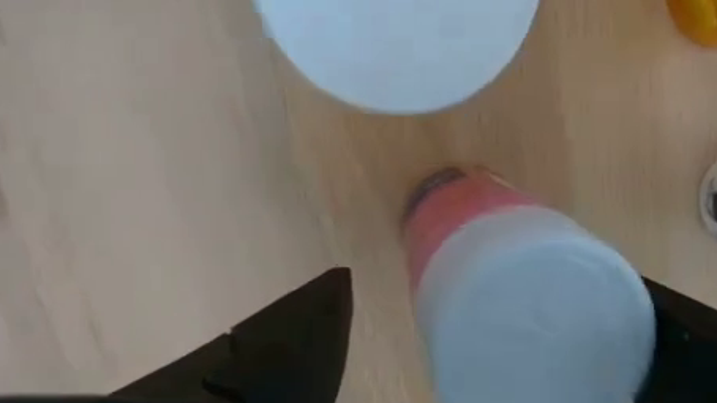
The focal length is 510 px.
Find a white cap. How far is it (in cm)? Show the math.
Position in the image: (536, 305)
Edge pixels: (429, 351), (649, 299)
Size in the image = sqrt((649 - 429)^2 + (351 - 299)^2) = 226 px
Actual size ≈ 3.7 cm
Distance from the camera = focal length * actual size / size in the image = 510 * 3.7 / 226 = 8.3 cm
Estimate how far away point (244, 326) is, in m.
0.08
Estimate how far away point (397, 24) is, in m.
0.08
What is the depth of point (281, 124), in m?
0.16
